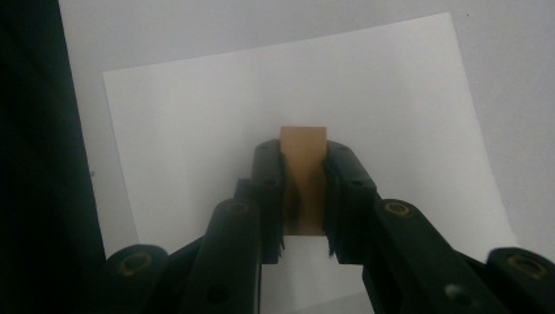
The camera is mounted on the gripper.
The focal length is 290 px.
**i need the depth for the spot at pixel 296,268
Reply in plain English.**
It's 11.2 cm away.

**i need the depth for the spot at pixel 147,85
Reply in plain English.**
It's 11.2 cm away.

**i need the depth for the spot at pixel 275,139
Reply in plain English.**
It's 11.4 cm away.

**i need the depth for the spot at pixel 496,47
Reply in plain English.**
It's 12.8 cm away.

**i need the depth for the spot at pixel 381,107
Reply in plain English.**
It's 12.0 cm away.

**i need the depth for the spot at pixel 521,62
Reply in plain English.**
It's 12.9 cm away.

**Estimate the camera's range to the spot at pixel 21,230. Reply in plain English.**
Looks like 10.4 cm.

